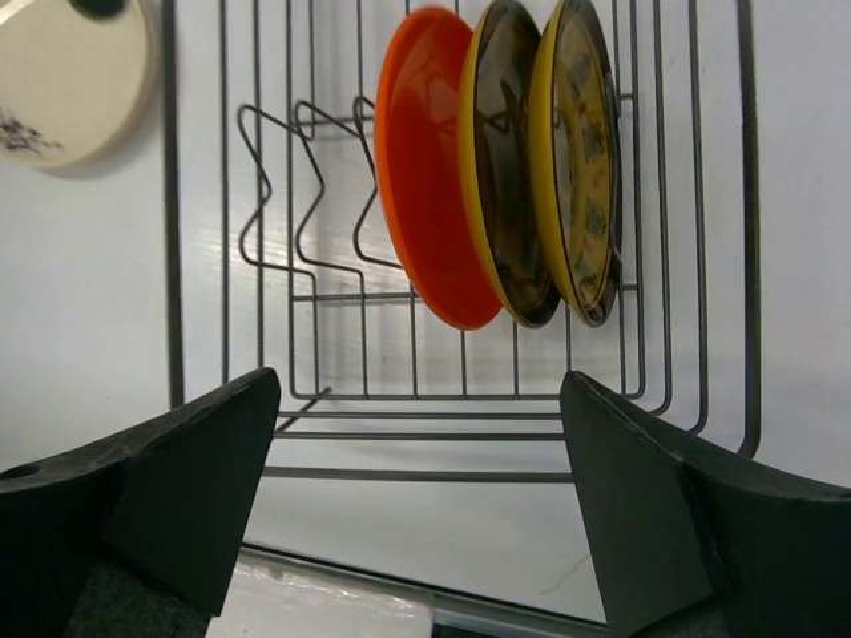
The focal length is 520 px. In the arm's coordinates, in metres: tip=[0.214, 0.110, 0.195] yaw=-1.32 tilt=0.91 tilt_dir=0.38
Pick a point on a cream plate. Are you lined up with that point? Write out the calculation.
Cream plate: pixel (61, 81)
Spot straight below the gripper: (477, 355)
Error right in the picture ≈ -0.285 m
Error up in the picture ≈ 0.188 m
Picture right, in the arm's axes = (cos(yaw), sin(yaw)) = (cos(-1.32), sin(-1.32)) = (0.248, -0.969)
Picture up, in the arm's axes = (-sin(yaw), cos(yaw)) = (0.969, 0.248)
Move = error right · picture right + error up · picture up = -0.285 · (0.248, -0.969) + 0.188 · (0.969, 0.248) = (0.111, 0.323) m
Goal = tip + move = (0.214, 0.110) + (0.111, 0.323) = (0.325, 0.433) m
Distance to move = √(0.111² + 0.323²) = 0.342 m
Lined up (within 0.02 m)? 0.342 ≥ 0.02, so no
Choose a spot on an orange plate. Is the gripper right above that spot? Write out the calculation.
Orange plate: pixel (432, 174)
Spot straight below the gripper: (477, 355)
Error right in the picture ≈ -0.008 m
Error up in the picture ≈ 0.082 m
Picture right, in the arm's axes = (cos(yaw), sin(yaw)) = (cos(-1.32), sin(-1.32)) = (0.248, -0.969)
Picture up, in the arm's axes = (-sin(yaw), cos(yaw)) = (0.969, 0.248)
Move = error right · picture right + error up · picture up = -0.008 · (0.248, -0.969) + 0.082 · (0.969, 0.248) = (0.077, 0.028) m
Goal = tip + move = (0.214, 0.110) + (0.077, 0.028) = (0.291, 0.138) m
Distance to move = √(0.077² + 0.028²) = 0.082 m
Lined up (within 0.02 m)? 0.082 ≥ 0.02, so no
